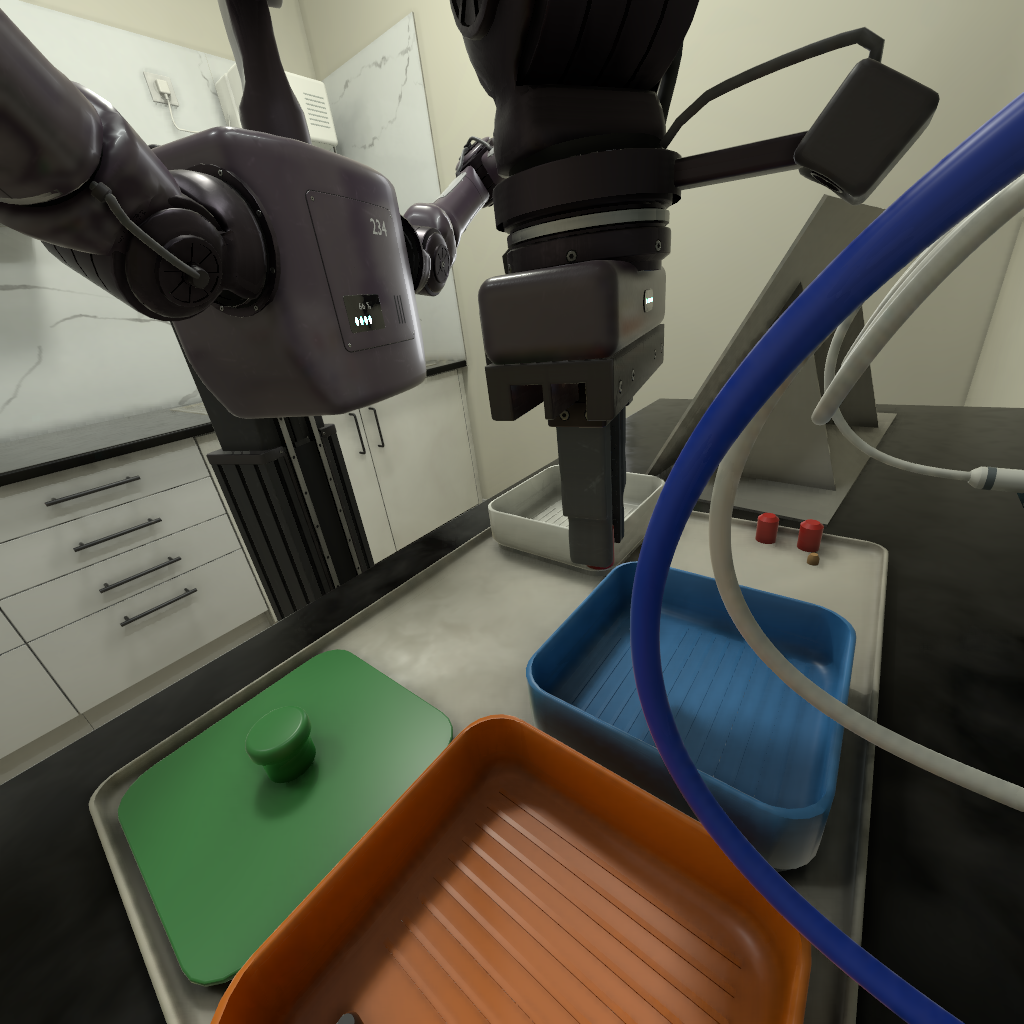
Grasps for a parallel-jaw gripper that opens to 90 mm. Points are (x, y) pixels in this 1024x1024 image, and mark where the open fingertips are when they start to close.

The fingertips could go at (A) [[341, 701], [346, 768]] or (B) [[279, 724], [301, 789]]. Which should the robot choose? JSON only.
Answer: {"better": "B", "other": "misses"}

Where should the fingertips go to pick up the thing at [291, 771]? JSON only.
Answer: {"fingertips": [[235, 790], [336, 723]]}

